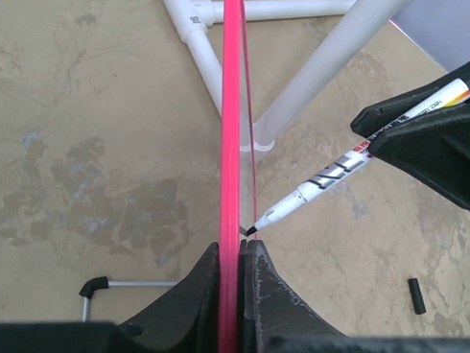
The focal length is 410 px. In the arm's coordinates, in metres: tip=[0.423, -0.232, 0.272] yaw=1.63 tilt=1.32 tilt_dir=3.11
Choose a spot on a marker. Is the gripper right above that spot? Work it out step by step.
Marker: at (454, 94)
Going straight down, the gripper lands at: (147, 328)
Error right in the picture ≈ 0.095 m
Error up in the picture ≈ 0.077 m
Picture right, in the arm's axes = (cos(yaw), sin(yaw)) = (cos(1.63), sin(1.63)) = (-0.059, 0.998)
Picture up, in the arm's axes = (-sin(yaw), cos(yaw)) = (-0.998, -0.059)
Move = error right · picture right + error up · picture up = 0.095 · (-0.059, 0.998) + 0.077 · (-0.998, -0.059) = (-0.082, 0.090) m
Target = tip + move = (0.423, -0.232) + (-0.082, 0.090) = (0.341, -0.142) m
Distance to move = √((-0.082)² + 0.090²) = 0.122 m
Lined up (within 0.02 m)? 0.122 ≥ 0.02, so no
